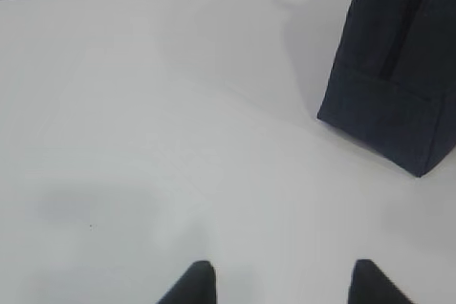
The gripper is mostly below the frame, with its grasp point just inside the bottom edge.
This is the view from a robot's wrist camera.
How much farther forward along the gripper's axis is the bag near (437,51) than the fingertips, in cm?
Approx. 27.6 cm.

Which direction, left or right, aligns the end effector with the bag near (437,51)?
Right.

